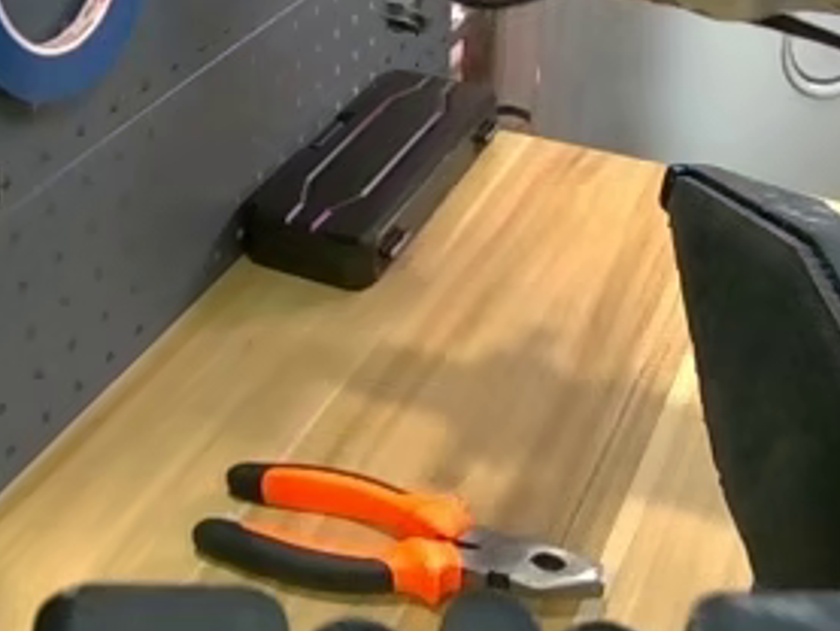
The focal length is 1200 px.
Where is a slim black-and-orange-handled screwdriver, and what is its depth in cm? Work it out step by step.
Location: (438, 553)
Opposite edges: (392, 592), (412, 491)
Size in pixels = √((412 − 392)² + (592 − 491)²) = 103 px
True size ≈ 4.1 cm
Distance from the camera = focal length × true size ÷ size in pixels = 1200 × 4.1 ÷ 103 = 47.8 cm
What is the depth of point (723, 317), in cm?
10.8
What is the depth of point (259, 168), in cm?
66.0
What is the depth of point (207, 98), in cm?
60.1
